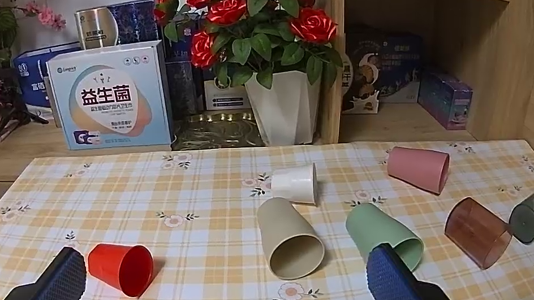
[request] In the camera view, does sliding the green cup at column 369, row 227 toward the boxed product at column 112, row 97 mean moving it right or left?
a. left b. right
[reply] a.
[request] Consider two statements: the beige cup at column 294, row 252 is to the right of the red cup at column 128, row 268, and the beige cup at column 294, row 252 is to the left of the red cup at column 128, row 268. Which statement fails, the first claim or the second claim?
a. the first claim b. the second claim
[reply] b.
[request] To get the green cup at column 369, row 227 out of the picture by the shortest sideways route, do I slide it left or right?
a. right b. left
[reply] a.
[request] False or true: from the camera, it is false that the beige cup at column 294, row 252 is left of the red cup at column 128, row 268?
a. false b. true
[reply] b.
